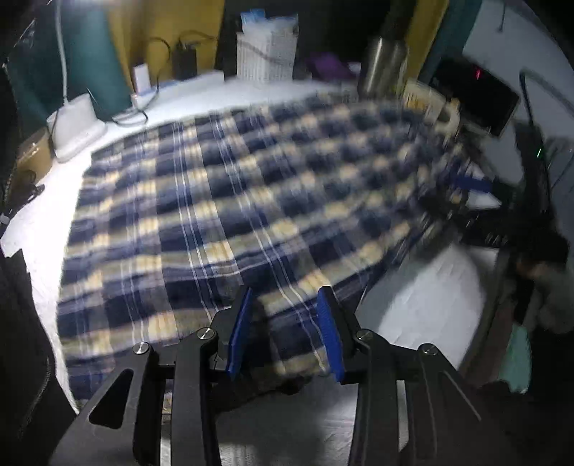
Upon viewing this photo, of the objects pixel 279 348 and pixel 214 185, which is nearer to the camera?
pixel 279 348

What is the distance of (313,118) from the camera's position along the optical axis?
0.757 ft

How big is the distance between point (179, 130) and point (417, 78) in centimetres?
82.1

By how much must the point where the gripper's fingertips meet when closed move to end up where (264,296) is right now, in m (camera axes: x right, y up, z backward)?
(-0.011, 0.002, 0.013)

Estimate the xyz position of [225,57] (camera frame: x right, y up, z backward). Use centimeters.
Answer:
(-13.0, 38.9, -34.4)

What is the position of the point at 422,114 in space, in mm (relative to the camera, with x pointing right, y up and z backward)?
(221, 198, -265)

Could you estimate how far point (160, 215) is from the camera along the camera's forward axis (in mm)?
149

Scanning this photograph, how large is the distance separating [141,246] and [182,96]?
33.7 cm

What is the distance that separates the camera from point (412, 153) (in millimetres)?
223

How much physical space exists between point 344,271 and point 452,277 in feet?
0.416

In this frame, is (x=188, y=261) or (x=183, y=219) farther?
(x=183, y=219)

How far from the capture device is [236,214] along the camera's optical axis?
0.510 ft

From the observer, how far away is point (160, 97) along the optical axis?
0.951ft

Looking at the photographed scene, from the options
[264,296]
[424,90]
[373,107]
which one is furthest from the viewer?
[424,90]

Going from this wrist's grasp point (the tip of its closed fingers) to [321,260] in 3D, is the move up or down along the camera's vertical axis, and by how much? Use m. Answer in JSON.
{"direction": "up", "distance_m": 0.020}

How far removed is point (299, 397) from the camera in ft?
0.335

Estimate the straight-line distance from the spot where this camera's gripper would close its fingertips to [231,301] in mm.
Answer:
34

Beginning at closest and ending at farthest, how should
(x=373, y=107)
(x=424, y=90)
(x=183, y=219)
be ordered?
(x=183, y=219) → (x=373, y=107) → (x=424, y=90)

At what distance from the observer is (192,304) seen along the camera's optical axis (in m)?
0.106

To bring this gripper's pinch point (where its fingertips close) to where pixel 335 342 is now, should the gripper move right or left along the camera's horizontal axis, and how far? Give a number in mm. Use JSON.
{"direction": "right", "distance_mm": 19}

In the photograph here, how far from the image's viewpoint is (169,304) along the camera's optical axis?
10.3 cm

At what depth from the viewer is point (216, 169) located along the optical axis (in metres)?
0.181

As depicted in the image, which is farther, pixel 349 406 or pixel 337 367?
pixel 349 406

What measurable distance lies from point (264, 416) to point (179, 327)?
0.070m

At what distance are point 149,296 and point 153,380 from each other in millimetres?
59

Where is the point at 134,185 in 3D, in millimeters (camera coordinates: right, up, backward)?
(-138, 48, -164)

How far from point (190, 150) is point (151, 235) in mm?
102
